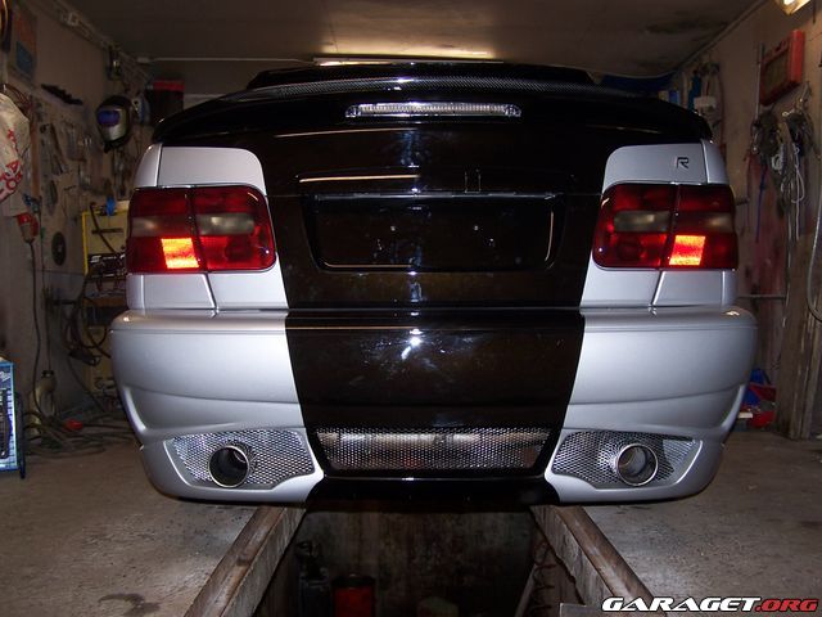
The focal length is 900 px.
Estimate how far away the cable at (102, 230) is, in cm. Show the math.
Edge pixels: (91, 202), (115, 253)
True span ≈ 30.2 cm
Apparent span = √((115 - 91)² + (253 - 202)²) = 56 px
Distance from the camera = focal length × true span / apparent span = 900 × 30.2 / 56 = 485.4 cm
